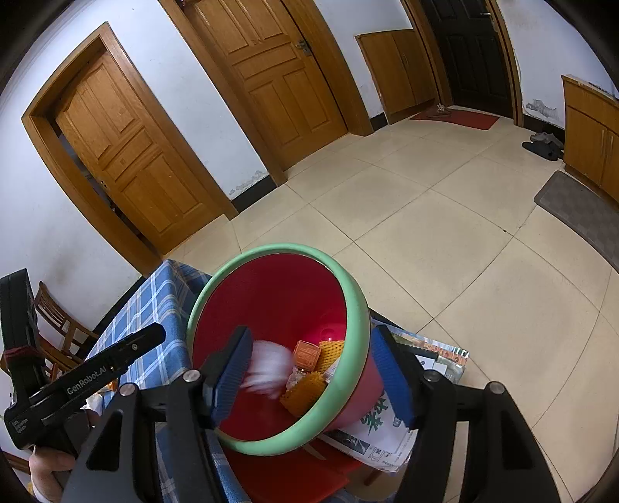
Prompt: What's the z-distance of the spot at (311, 167) from the camera?
Response: 175 cm

Prompt: How much farther into the scene does the spot at (149, 166) lie than the spot at (448, 301)?
Response: 76 cm

Prompt: When you look at this picture and think about how far things are from the camera, which would you say is nearer, the spot at (324, 205) or the spot at (194, 451)?
Response: the spot at (194, 451)

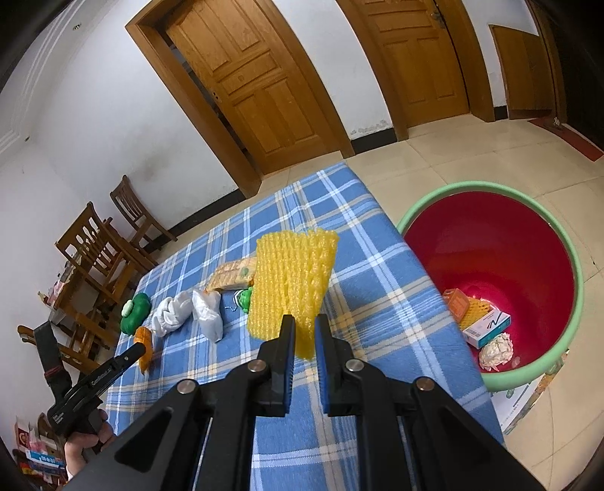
Prompt: What's the z-distance of the spot at (138, 176) from the camera?
Response: 170 cm

Prompt: How much farther into the scene does the spot at (136, 235) lie than the spot at (281, 444)?
Response: 159 cm

Prompt: When you look at this picture and think about how far things are from the camera, which would you say is nearer, the spot at (309, 69) or the spot at (481, 340)?
Response: the spot at (481, 340)

